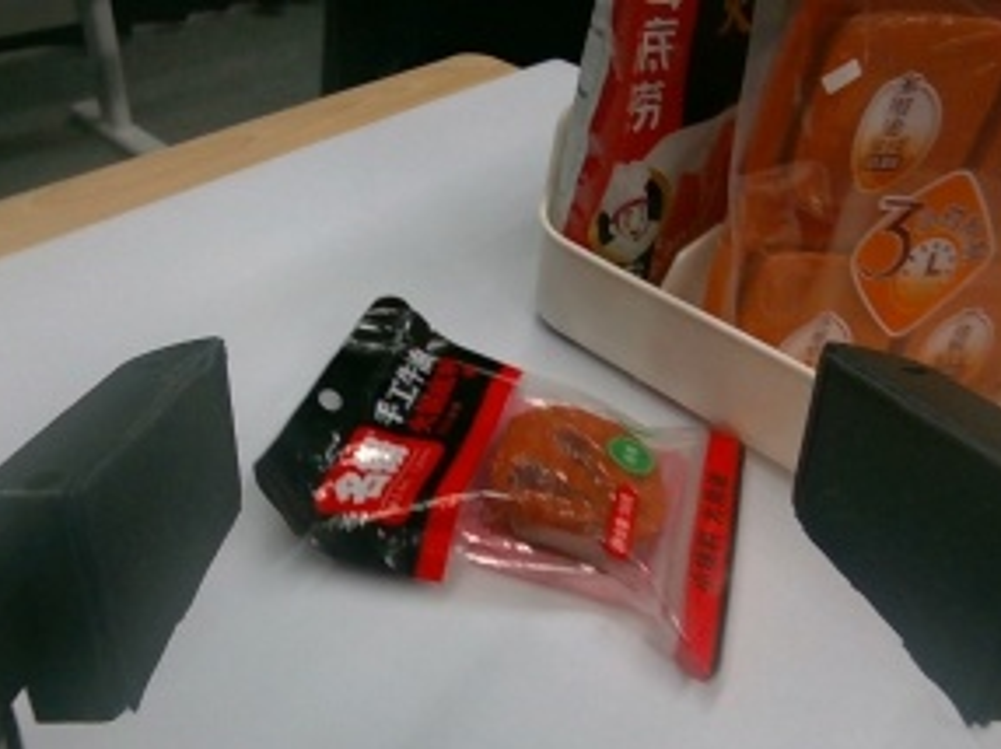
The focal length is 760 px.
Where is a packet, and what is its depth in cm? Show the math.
Position in the image: (442, 460)
Edges: (301, 402), (725, 575)
Span in pixels = √((725 - 301)² + (575 - 402)²) = 458 px
Real span ≈ 15.3 cm
Depth = focal length · real span / span in pixels = 760 · 15.3 / 458 = 25.4 cm
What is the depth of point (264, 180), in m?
0.399
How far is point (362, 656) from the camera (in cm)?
21.8
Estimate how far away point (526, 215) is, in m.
0.411
